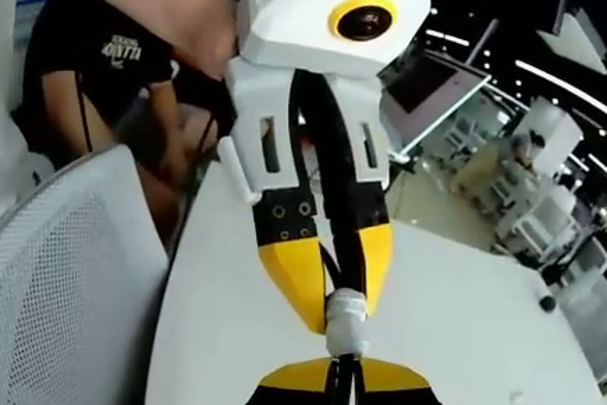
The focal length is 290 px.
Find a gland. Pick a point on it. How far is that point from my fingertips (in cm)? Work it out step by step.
Where the fingertips would meet: pixel (342, 349), depth ~ 12.5 cm
Gland: pixel (348, 323), depth ~ 12.2 cm
Ahead = object depth - fingertip depth = 12.2 - 12.5 = -0.3 cm
Right of the fingertips ~ 0.3 cm
Down from the fingertips ~ -1.5 cm
Distance = sqrt(ahead**2 + right**2 + down**2) = sqrt((-0.3)**2 + 0.3**2 + (-1.5)**2) = 1.6 cm
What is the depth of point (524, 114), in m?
4.595
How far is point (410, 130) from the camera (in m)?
0.564
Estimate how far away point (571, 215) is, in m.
2.087
